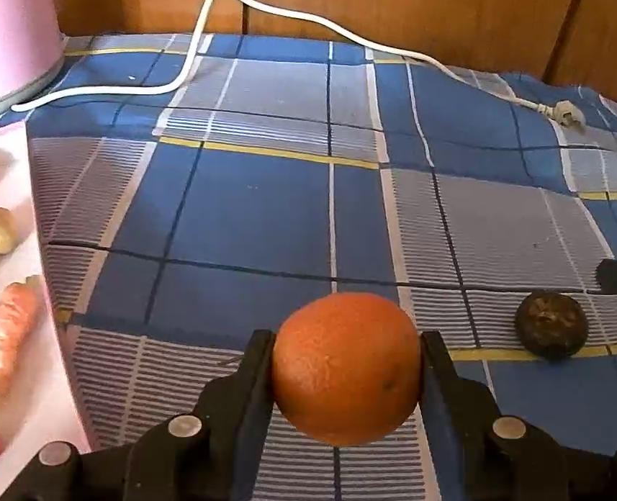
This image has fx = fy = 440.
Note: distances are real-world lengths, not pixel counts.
Prompt: Please compute the straight-line distance between the spot at pixel column 502, row 364 and the spot at pixel column 237, row 200.
Response: About 18.6 cm, straight-line.

Prompt: Please compute the straight-line distance between the spot at pixel column 202, row 485 and the spot at pixel column 408, row 124.
Response: About 35.1 cm, straight-line.

Prompt: Please compute the straight-line distance between the spot at pixel column 429, row 152 and the spot at pixel column 69, row 206.
Response: About 26.9 cm, straight-line.

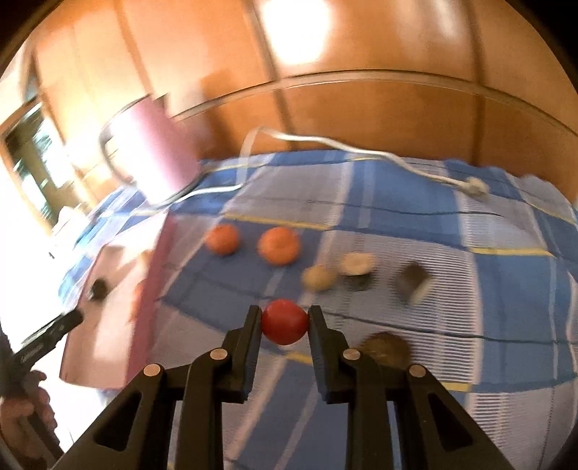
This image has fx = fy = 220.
Prompt: Please compute the straight-line distance between the spot at pixel column 175, row 348 and the spot at pixel column 408, row 234.
Response: About 28.4 cm, straight-line.

Prompt: Please compute the straight-line distance between the spot at pixel column 426, row 273 and the spot at pixel column 457, row 191.
Response: About 15.7 cm, straight-line.

Prompt: Please compute the straight-line distance between the spot at pixel column 186, row 237 and the spot at pixel column 465, row 270.
Response: About 37.1 cm, straight-line.

